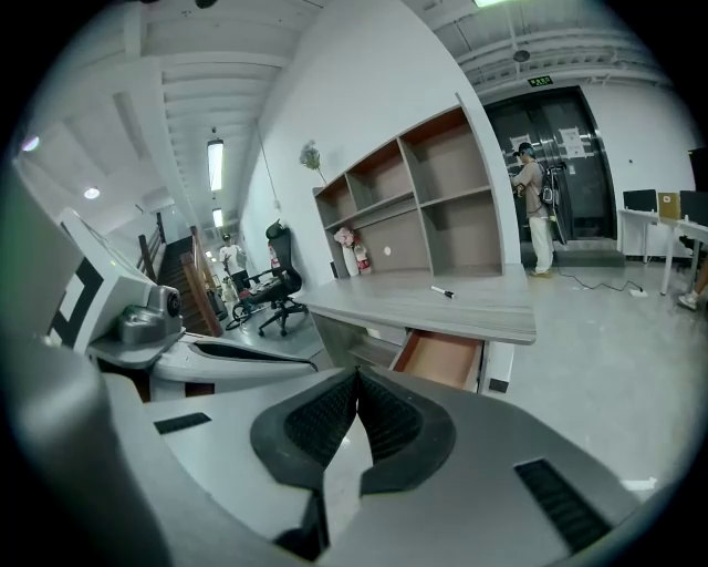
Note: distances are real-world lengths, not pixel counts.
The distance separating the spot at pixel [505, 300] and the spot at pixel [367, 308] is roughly 14.7 in.
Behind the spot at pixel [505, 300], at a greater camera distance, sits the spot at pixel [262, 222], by 79.4 in.
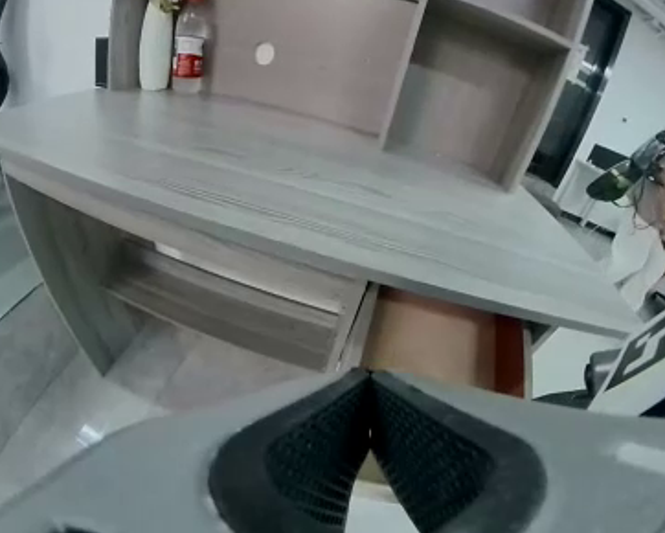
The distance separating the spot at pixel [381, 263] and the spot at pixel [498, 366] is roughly 8.7 in.
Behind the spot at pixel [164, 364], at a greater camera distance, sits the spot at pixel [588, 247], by 55.6 in.
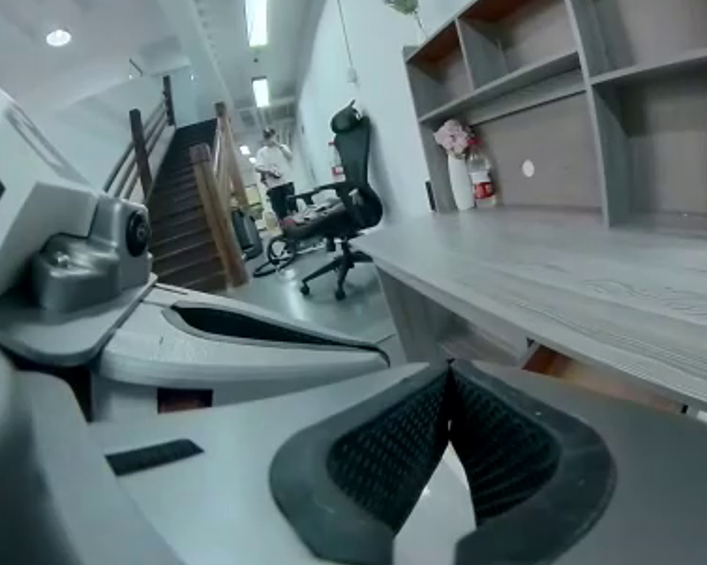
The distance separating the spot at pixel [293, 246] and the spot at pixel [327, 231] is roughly 58.0 in.
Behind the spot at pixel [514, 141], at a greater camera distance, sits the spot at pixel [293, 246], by 95.7 in.
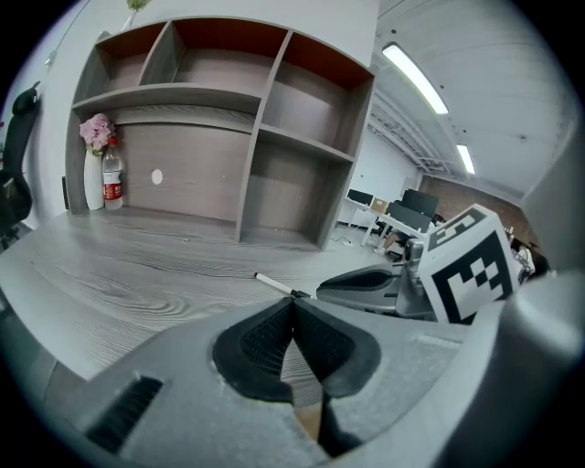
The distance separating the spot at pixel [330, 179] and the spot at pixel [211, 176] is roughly 14.5 in.
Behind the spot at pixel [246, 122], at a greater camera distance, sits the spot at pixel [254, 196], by 4.4 in.
